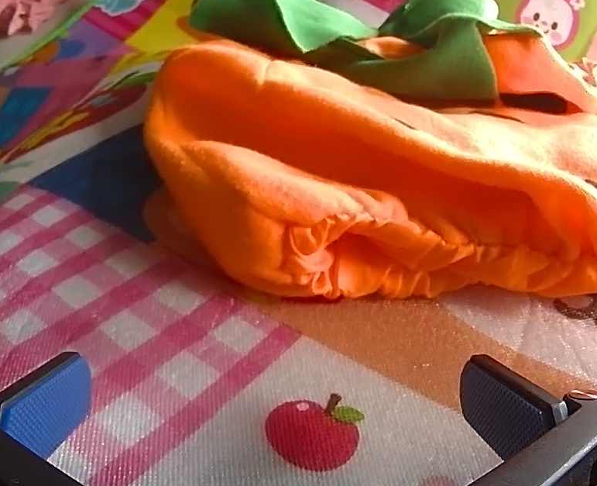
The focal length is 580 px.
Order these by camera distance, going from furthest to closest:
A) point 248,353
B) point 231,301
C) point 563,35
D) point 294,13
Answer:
1. point 563,35
2. point 294,13
3. point 231,301
4. point 248,353

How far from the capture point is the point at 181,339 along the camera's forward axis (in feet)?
0.667

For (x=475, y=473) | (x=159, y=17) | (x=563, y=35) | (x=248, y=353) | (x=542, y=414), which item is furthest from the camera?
(x=159, y=17)

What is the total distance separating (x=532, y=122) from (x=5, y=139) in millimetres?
515

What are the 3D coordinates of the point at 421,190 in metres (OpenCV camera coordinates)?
(0.048, -0.020, 0.220)

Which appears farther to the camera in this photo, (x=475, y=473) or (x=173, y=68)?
(x=173, y=68)

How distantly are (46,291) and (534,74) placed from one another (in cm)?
29.6

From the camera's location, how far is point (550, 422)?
0.315 feet

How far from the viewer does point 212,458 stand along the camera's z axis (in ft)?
0.537

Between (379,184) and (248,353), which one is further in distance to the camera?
(379,184)

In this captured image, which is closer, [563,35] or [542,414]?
[542,414]

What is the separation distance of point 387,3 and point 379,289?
0.503 meters

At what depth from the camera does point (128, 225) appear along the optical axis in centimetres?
25.9

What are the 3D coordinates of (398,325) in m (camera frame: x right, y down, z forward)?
(0.038, 0.031, 0.218)

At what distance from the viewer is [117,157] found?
0.313 meters

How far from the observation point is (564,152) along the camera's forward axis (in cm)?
28.0

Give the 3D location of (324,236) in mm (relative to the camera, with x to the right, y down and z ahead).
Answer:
(9, -2, 204)

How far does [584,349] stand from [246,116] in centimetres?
18.8

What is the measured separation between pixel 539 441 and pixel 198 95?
10.29 inches

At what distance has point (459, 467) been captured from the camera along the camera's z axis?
0.548ft

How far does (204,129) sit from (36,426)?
21.2cm

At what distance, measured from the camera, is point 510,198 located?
0.206m

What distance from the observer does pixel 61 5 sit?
868 millimetres
